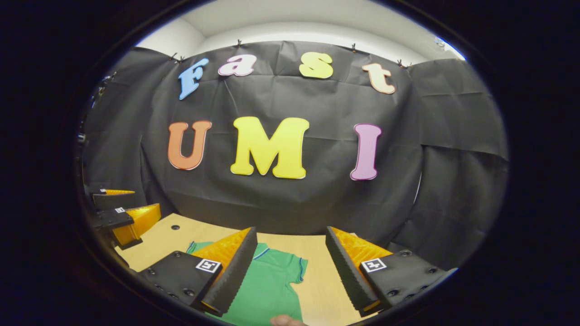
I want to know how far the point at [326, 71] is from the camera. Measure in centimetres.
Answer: Around 65.7 centimetres.
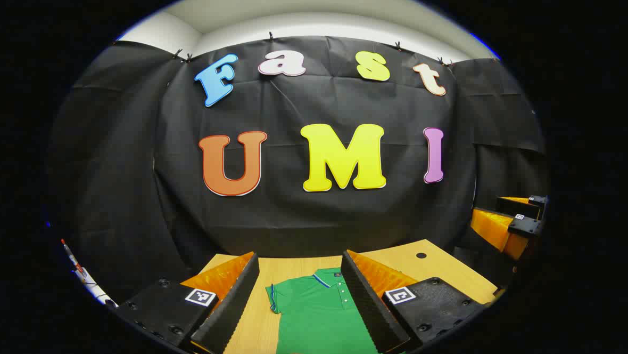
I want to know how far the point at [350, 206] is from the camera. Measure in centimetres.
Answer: Around 64.6 centimetres.
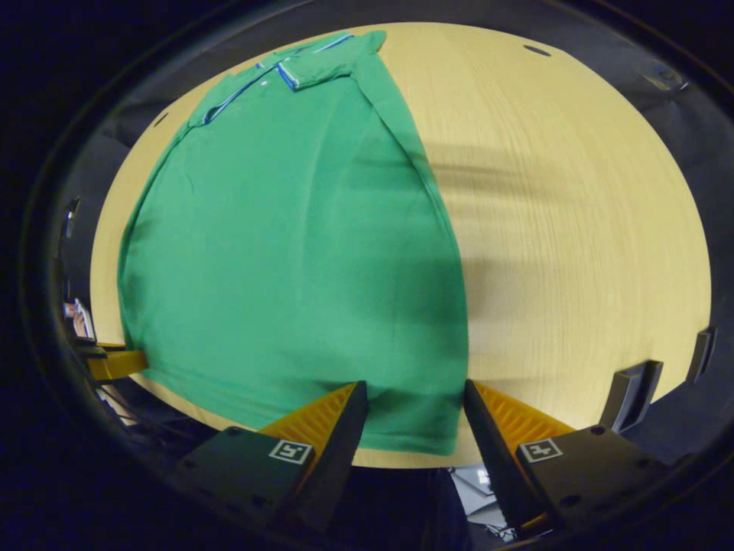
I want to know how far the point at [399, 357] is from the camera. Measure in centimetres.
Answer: Around 12.5 centimetres.
